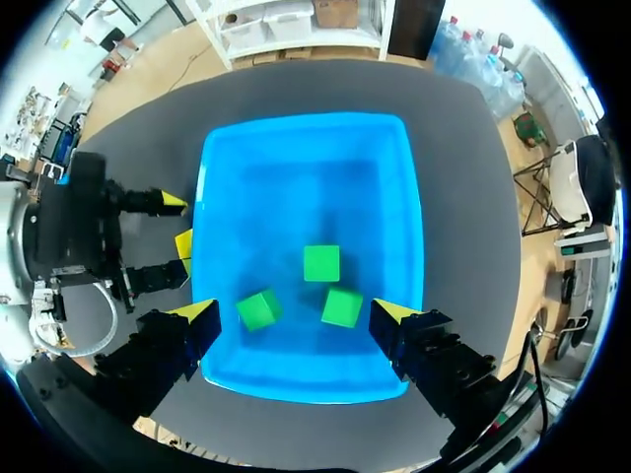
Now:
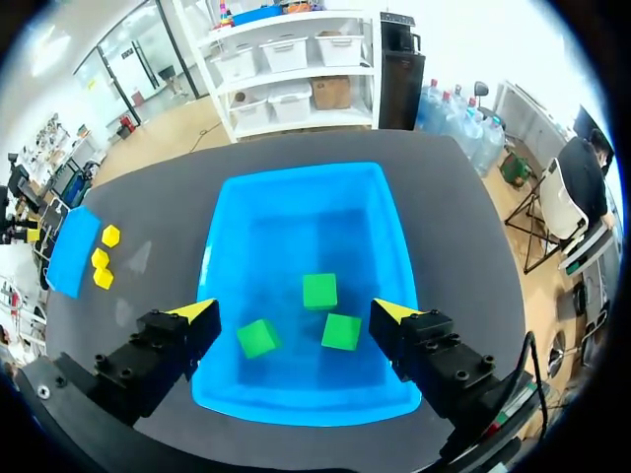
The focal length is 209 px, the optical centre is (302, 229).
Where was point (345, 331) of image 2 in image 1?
[346, 308]
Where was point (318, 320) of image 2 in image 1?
[319, 289]
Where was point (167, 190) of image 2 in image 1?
[149, 138]
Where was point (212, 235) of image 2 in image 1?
[198, 207]
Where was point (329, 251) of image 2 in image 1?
[334, 212]
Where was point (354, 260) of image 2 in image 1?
[361, 225]
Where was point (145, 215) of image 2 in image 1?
[129, 170]
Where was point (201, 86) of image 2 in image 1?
[187, 12]
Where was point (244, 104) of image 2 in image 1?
[236, 25]
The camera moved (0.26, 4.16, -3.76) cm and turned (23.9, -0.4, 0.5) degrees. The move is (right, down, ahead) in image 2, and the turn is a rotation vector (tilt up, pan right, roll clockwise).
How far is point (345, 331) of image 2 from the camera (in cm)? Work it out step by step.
In image 1: (346, 308)
Lens distortion: too large to triangulate
Depth by eye ≈ 15.6 cm
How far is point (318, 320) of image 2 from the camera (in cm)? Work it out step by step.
In image 1: (319, 289)
Lens distortion: too large to triangulate
Depth by eye ≈ 19.2 cm
